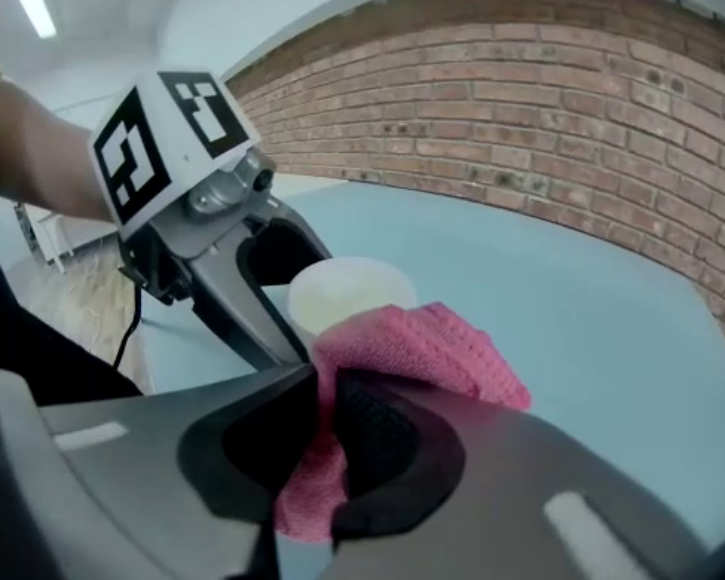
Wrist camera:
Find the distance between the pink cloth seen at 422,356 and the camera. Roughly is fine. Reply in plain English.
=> The z-distance from the camera to the pink cloth seen at 422,356 is 10 centimetres.
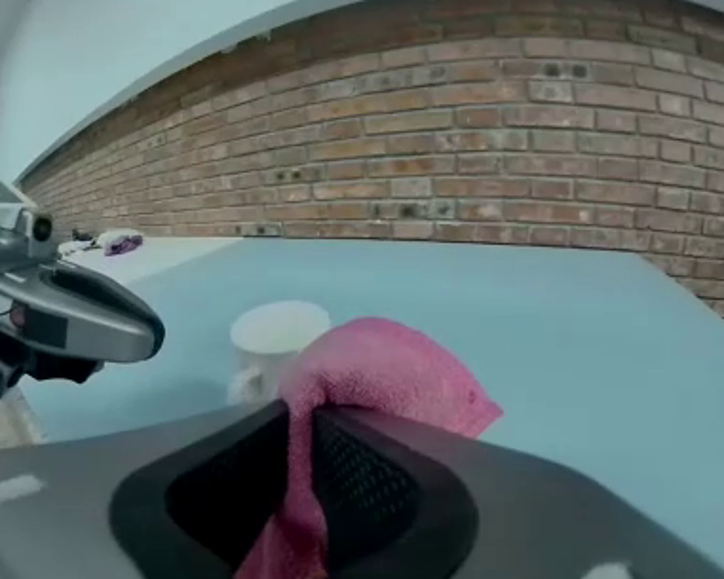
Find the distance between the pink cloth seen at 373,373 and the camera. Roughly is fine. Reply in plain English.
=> The z-distance from the camera to the pink cloth seen at 373,373 is 10 centimetres.
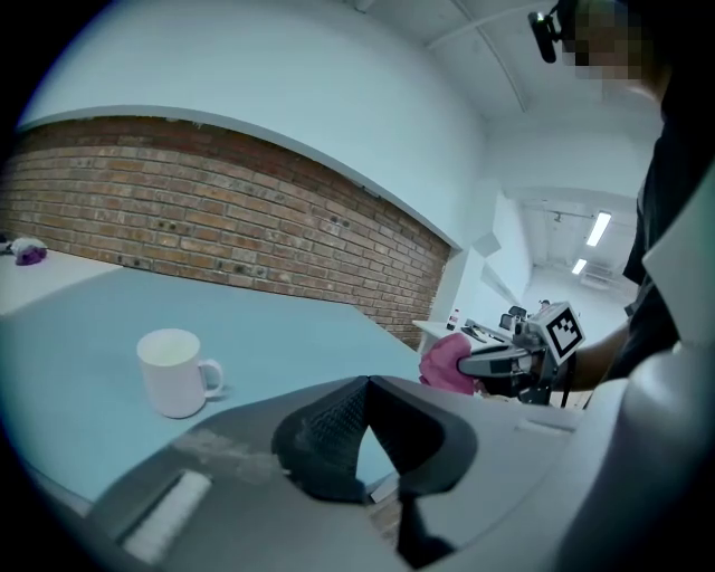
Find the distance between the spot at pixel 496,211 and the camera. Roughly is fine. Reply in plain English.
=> The z-distance from the camera to the spot at pixel 496,211 is 106 centimetres.
